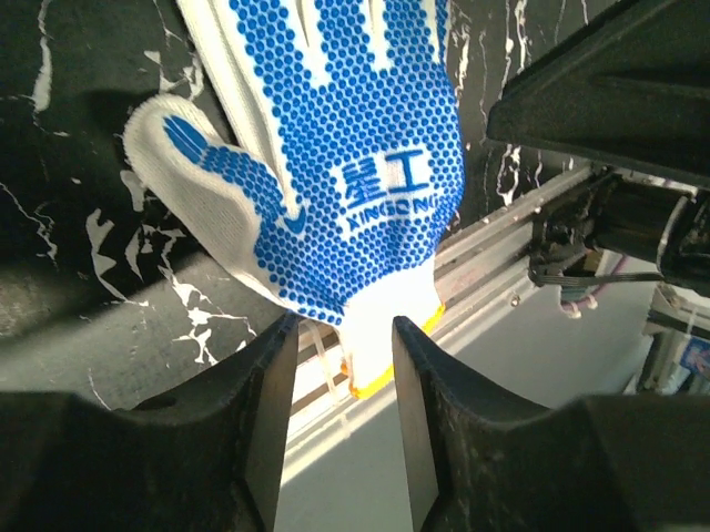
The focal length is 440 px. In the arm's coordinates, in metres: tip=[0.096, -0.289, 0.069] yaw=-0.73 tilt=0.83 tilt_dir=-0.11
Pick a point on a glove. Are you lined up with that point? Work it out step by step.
Glove: pixel (326, 215)
Going straight down, the gripper lands at: (291, 292)
Error right in the picture ~ 0.023 m
Error up in the picture ~ 0.026 m
Picture right, in the arm's axes = (cos(yaw), sin(yaw)) = (cos(-0.73), sin(-0.73)) = (0.745, -0.667)
Picture up, in the arm's axes = (-sin(yaw), cos(yaw)) = (0.667, 0.745)
Move = error right * picture right + error up * picture up = 0.023 * (0.745, -0.667) + 0.026 * (0.667, 0.745) = (0.034, 0.004) m
New position = tip + move = (0.096, -0.289) + (0.034, 0.004) = (0.130, -0.285) m
Distance to move = sqrt(0.034**2 + 0.004**2) = 0.034 m
Lined up (within 0.02 m)? 0.034 >= 0.02, so no
